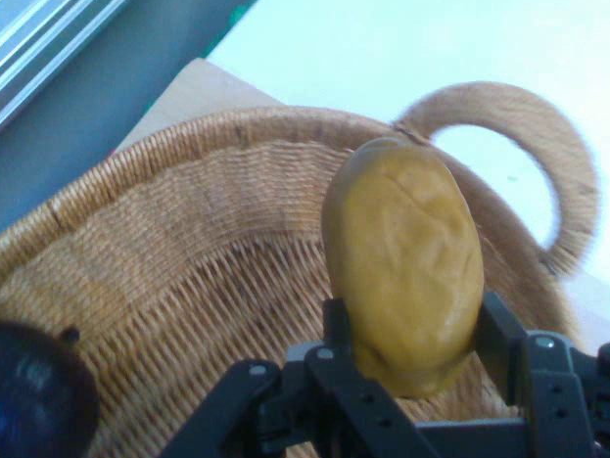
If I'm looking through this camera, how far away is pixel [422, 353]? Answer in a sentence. The z-distance from the camera to pixel [422, 353] is 15.9 cm.
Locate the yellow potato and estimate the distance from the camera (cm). [401, 260], 16.4 cm
